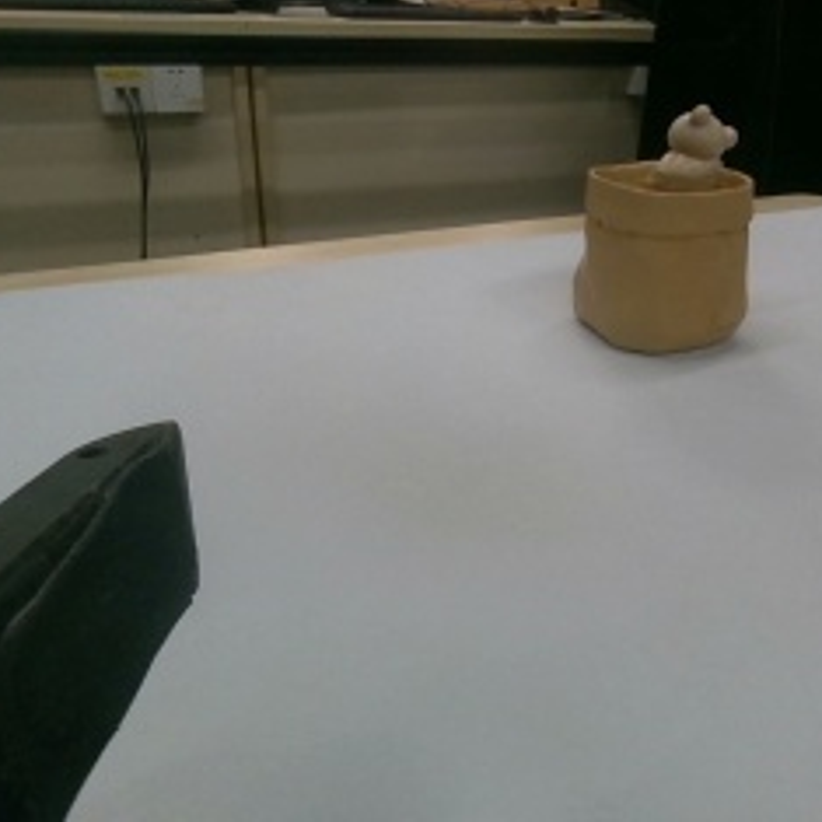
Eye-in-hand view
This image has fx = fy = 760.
In the wrist camera image, which vertical direction is the socket from the cup? Reply with down or up.
Answer: Up
Does the socket have to shift right or left so it's in the horizontal middle of the photo?
Answer: Right
Compared to the cup, is the socket more to the left or to the right in this photo?
Answer: Left
Is the cup narrow enough for the jaws at an opening of 4 cm? Answer yes or no.
Answer: No
